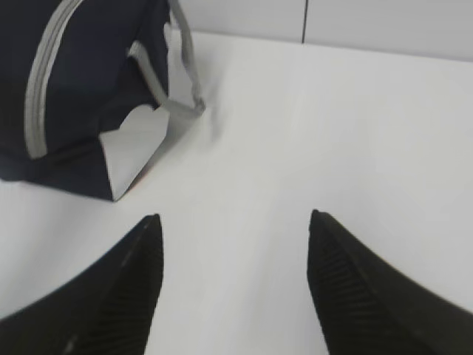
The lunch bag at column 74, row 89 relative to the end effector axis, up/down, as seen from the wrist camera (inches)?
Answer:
Move 0.3 in up.
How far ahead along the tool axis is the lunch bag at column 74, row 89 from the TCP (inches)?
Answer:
7.5 in from the fingertips.
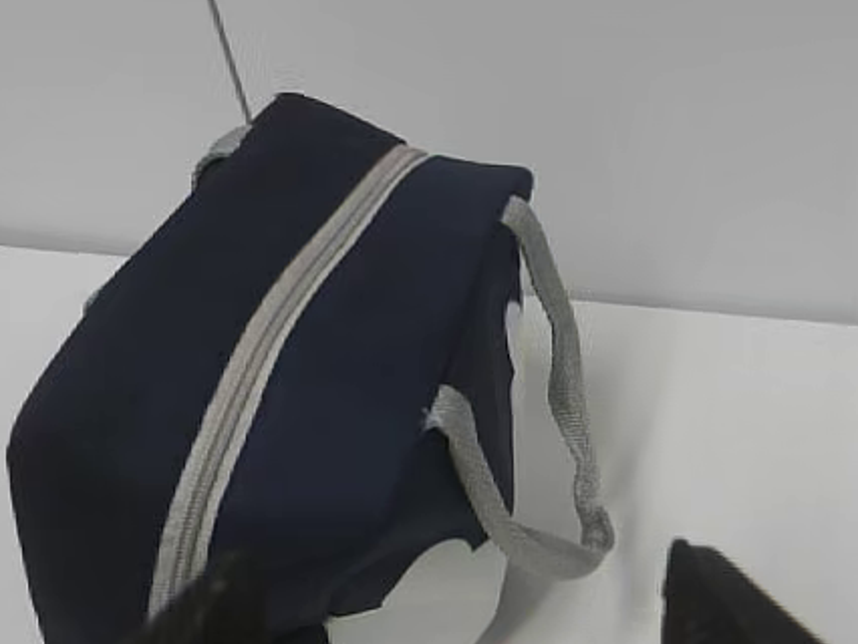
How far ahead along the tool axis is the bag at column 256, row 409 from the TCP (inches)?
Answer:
7.2 in from the fingertips.
